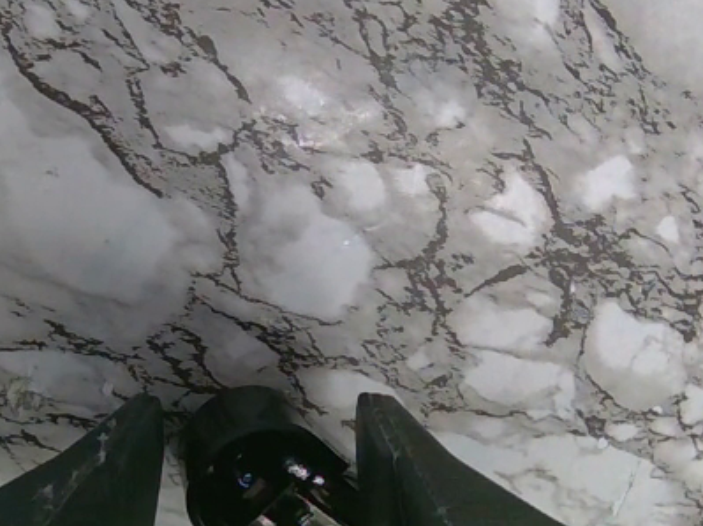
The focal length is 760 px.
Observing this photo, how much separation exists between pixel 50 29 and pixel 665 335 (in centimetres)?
15.7

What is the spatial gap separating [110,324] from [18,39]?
0.052m

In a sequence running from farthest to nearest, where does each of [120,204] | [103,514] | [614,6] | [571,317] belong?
1. [571,317]
2. [614,6]
3. [120,204]
4. [103,514]

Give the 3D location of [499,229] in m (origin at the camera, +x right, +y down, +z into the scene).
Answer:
(0.031, -0.007, 0.167)

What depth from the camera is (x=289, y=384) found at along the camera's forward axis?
0.521 feet

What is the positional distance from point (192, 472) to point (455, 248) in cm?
7.1

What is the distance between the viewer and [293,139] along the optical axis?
0.144m

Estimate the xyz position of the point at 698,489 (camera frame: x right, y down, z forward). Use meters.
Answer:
(0.099, 0.065, 0.219)

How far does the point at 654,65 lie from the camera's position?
6.67 inches

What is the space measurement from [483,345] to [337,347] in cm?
3.6

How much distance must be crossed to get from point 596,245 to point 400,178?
0.053 metres

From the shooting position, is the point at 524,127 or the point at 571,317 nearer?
the point at 524,127

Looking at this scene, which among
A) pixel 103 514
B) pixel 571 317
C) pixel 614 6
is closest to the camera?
pixel 103 514

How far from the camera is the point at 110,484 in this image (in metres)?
0.102

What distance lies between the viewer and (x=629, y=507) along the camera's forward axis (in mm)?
211

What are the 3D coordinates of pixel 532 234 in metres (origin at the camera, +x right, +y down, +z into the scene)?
(0.039, -0.006, 0.171)

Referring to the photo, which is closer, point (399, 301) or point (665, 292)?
point (399, 301)

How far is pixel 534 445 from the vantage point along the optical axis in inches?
7.49

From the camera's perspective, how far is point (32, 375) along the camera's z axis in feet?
0.451

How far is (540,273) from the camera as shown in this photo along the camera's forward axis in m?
0.175

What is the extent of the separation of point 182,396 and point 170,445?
0.037 ft

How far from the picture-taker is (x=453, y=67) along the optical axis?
0.498ft

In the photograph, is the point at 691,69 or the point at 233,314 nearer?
the point at 233,314
